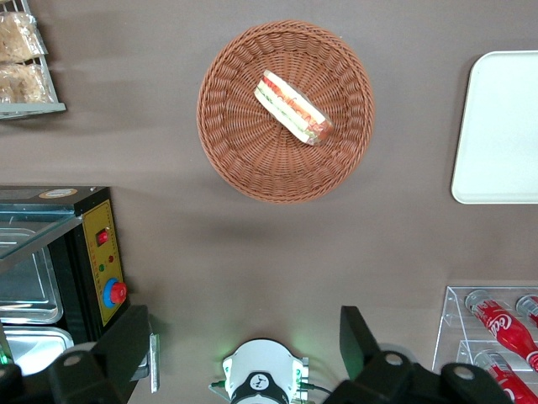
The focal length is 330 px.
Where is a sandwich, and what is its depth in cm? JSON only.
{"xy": [292, 104], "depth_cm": 49.0}
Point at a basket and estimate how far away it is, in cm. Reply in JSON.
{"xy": [228, 143], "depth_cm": 59.3}
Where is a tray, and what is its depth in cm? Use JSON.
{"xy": [496, 126], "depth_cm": 57.9}
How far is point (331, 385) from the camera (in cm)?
78.5
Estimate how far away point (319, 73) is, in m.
0.552
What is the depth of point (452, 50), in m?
0.545
